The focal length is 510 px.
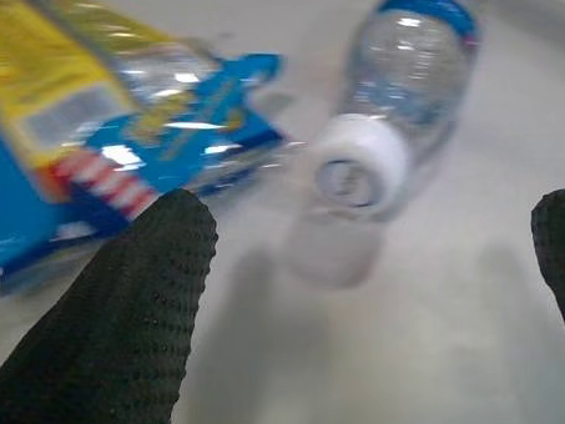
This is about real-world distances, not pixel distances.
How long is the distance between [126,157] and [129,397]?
105 mm

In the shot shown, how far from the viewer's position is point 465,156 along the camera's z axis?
199mm

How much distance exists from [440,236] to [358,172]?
0.161 ft

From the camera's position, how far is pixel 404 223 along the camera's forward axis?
0.178 m

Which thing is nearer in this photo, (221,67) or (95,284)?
(95,284)

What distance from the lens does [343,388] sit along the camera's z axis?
141 mm

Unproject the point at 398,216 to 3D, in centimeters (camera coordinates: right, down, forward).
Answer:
(4.2, 0.2, 18.0)

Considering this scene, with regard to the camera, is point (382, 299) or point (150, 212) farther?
point (382, 299)

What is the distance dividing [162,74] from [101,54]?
2.6 cm

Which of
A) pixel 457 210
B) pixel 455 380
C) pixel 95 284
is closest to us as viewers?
pixel 95 284

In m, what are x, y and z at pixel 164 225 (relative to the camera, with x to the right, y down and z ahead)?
(-0.019, 0.002, 0.085)

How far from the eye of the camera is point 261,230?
0.178 metres

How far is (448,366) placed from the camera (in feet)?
0.469

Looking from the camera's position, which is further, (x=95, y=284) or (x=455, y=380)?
(x=455, y=380)

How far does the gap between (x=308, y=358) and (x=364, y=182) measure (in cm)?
5.3

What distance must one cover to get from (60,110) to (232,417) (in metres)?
0.111

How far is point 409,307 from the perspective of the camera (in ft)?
0.512

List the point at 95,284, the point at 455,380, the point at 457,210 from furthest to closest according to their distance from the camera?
the point at 457,210 → the point at 455,380 → the point at 95,284

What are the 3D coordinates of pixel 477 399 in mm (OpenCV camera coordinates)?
(53, 52, 136)

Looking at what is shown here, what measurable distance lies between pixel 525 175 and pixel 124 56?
0.161 meters

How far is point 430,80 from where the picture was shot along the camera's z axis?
17.2 cm

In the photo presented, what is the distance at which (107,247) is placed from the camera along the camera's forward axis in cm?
8.1

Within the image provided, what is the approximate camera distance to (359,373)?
0.144m
